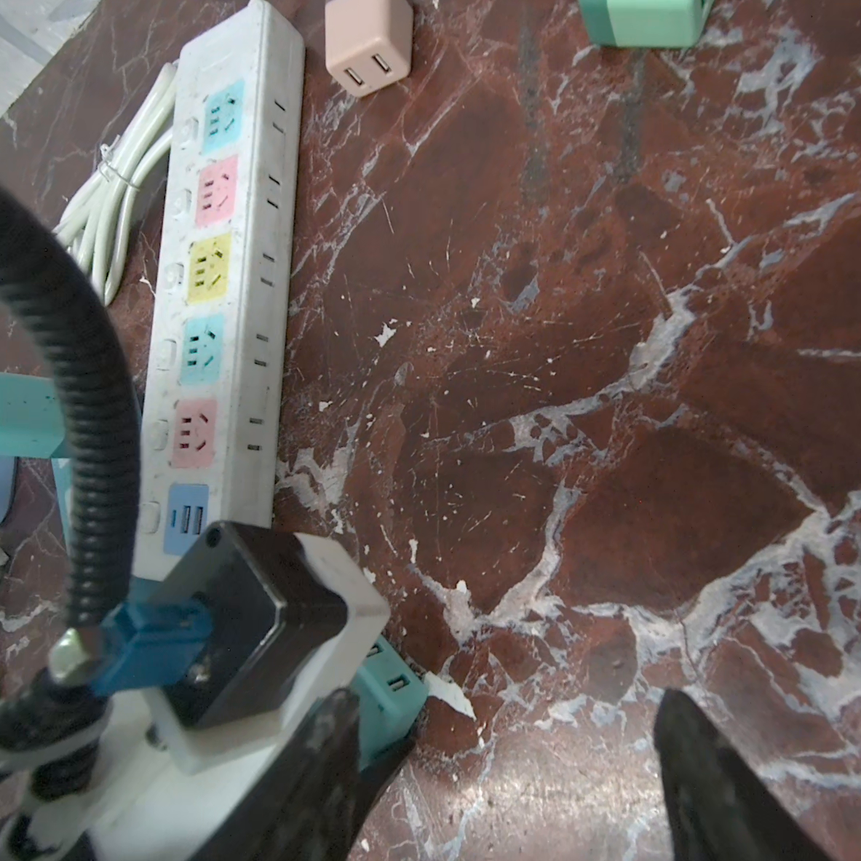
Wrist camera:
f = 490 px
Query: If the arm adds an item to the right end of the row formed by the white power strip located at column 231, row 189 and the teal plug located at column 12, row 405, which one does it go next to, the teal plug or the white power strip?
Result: the white power strip
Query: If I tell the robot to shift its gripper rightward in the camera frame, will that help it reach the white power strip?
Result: no
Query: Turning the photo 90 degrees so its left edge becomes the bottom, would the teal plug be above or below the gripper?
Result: below
